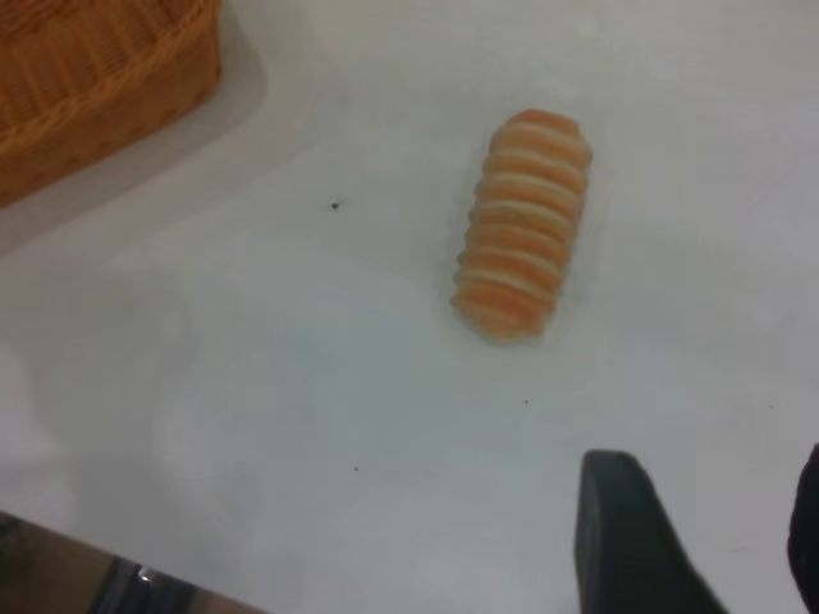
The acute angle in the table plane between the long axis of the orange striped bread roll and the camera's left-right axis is 75 degrees.
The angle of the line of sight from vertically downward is 24 degrees.
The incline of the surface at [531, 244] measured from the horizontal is 13 degrees.
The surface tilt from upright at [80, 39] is 50 degrees.
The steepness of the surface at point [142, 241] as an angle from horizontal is 0 degrees.
